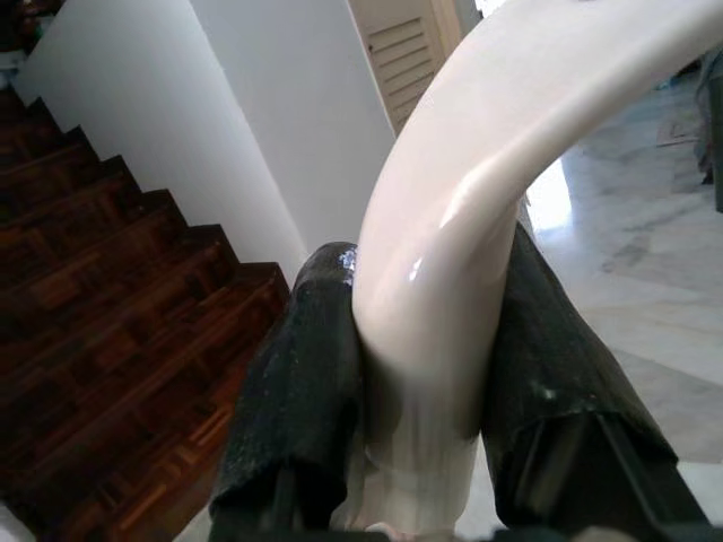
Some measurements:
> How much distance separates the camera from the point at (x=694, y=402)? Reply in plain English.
Its depth is about 900 mm.
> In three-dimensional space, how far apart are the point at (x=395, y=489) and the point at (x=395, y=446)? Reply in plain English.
Close to 13 mm.
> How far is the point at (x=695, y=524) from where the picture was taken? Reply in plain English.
About 74 mm from the camera.
